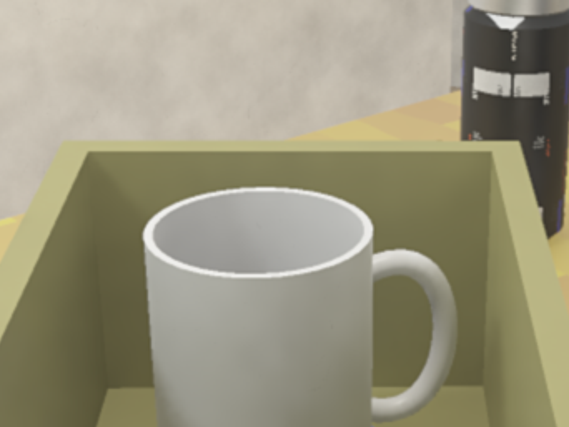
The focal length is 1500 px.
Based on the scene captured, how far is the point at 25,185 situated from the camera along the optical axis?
110.0 cm

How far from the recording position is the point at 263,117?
4.004ft

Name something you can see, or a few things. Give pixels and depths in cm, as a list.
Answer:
- mug (275,346): 54.7 cm
- jar (521,73): 80.2 cm

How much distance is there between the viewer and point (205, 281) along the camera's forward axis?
1.776ft

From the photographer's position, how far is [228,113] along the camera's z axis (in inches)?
47.13

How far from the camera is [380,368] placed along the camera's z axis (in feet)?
2.27

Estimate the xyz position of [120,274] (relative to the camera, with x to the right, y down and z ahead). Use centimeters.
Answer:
(-7.3, 2.8, 68.0)

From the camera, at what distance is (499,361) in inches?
24.04

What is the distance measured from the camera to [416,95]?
1.32m

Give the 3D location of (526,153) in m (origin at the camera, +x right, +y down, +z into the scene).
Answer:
(0.133, -0.033, 0.819)

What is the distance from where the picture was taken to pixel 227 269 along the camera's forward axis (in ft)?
2.05
